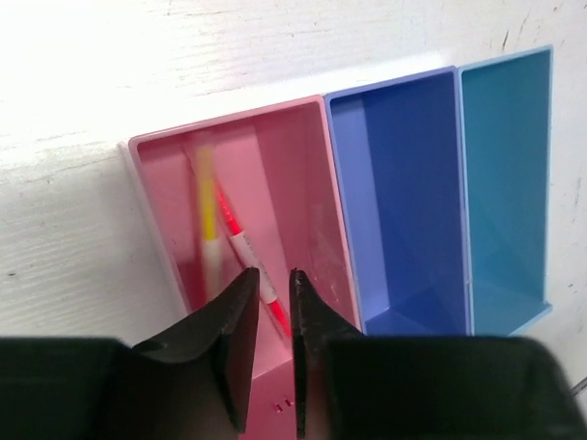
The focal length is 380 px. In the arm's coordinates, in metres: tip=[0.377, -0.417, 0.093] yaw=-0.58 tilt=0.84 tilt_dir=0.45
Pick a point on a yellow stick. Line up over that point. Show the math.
Yellow stick: at (208, 208)
Where the gripper would land: (214, 244)
Error right in the picture ≈ -0.004 m
Error up in the picture ≈ 0.020 m
Picture right, in the arm's axes = (cos(yaw), sin(yaw)) = (cos(-0.58), sin(-0.58)) = (0.836, -0.548)
Picture up, in the arm's axes = (-sin(yaw), cos(yaw)) = (0.548, 0.836)
Move = error right × picture right + error up × picture up = -0.004 × (0.836, -0.548) + 0.020 × (0.548, 0.836) = (0.008, 0.019) m
Target = tip + move = (0.377, -0.417) + (0.008, 0.019) = (0.385, -0.398) m
Length of the move = √(0.008² + 0.019²) = 0.021 m
Lined up before moving (within 0.02 m)? 0.021 ≥ 0.02, so no
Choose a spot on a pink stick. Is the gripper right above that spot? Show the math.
Pink stick: at (238, 232)
Where the gripper would land: (214, 244)
Error right in the picture ≈ 0.014 m
Error up in the picture ≈ 0.007 m
Picture right, in the arm's axes = (cos(yaw), sin(yaw)) = (cos(-0.58), sin(-0.58)) = (0.836, -0.548)
Picture up, in the arm's axes = (-sin(yaw), cos(yaw)) = (0.548, 0.836)
Move = error right × picture right + error up × picture up = 0.014 × (0.836, -0.548) + 0.007 × (0.548, 0.836) = (0.016, -0.002) m
Target = tip + move = (0.377, -0.417) + (0.016, -0.002) = (0.393, -0.419) m
Length of the move = √(0.016² + (-0.002)²) = 0.016 m
Lined up (within 0.02 m)? 0.016 < 0.02, so yes
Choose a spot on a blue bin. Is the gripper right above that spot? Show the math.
Blue bin: at (401, 193)
Where the gripper would land: (214, 244)
Error right in the picture ≈ 0.110 m
Error up in the picture ≈ 0.025 m
Picture right, in the arm's axes = (cos(yaw), sin(yaw)) = (cos(-0.58), sin(-0.58)) = (0.836, -0.548)
Picture up, in the arm's axes = (-sin(yaw), cos(yaw)) = (0.548, 0.836)
Move = error right × picture right + error up × picture up = 0.110 × (0.836, -0.548) + 0.025 × (0.548, 0.836) = (0.106, -0.039) m
Target = tip + move = (0.377, -0.417) + (0.106, -0.039) = (0.483, -0.456) m
Length of the move = √(0.106² + (-0.039)²) = 0.113 m
Lined up (within 0.02 m)? 0.113 ≥ 0.02, so no
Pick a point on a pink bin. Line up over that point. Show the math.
Pink bin: at (294, 155)
Where the gripper would land: (214, 244)
Error right in the picture ≈ 0.026 m
Error up in the picture ≈ 0.047 m
Picture right, in the arm's axes = (cos(yaw), sin(yaw)) = (cos(-0.58), sin(-0.58)) = (0.836, -0.548)
Picture up, in the arm's axes = (-sin(yaw), cos(yaw)) = (0.548, 0.836)
Move = error right × picture right + error up × picture up = 0.026 × (0.836, -0.548) + 0.047 × (0.548, 0.836) = (0.047, 0.025) m
Target = tip + move = (0.377, -0.417) + (0.047, 0.025) = (0.424, -0.392) m
Length of the move = √(0.047² + 0.025²) = 0.053 m
Lined up before moving (within 0.02 m)? 0.053 ≥ 0.02, so no
